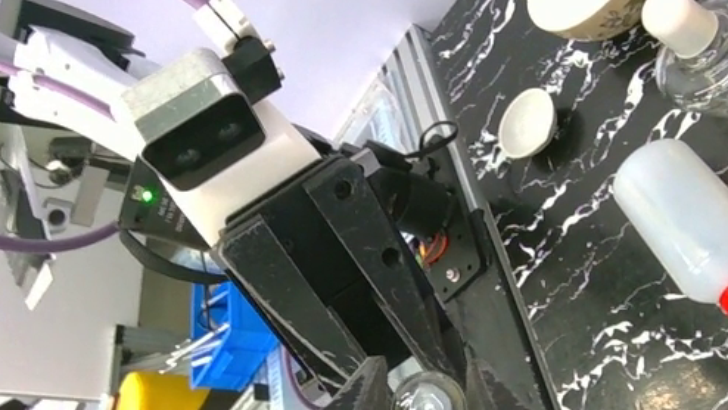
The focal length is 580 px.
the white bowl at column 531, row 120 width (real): 63 mm
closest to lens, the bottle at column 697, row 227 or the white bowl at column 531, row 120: the bottle
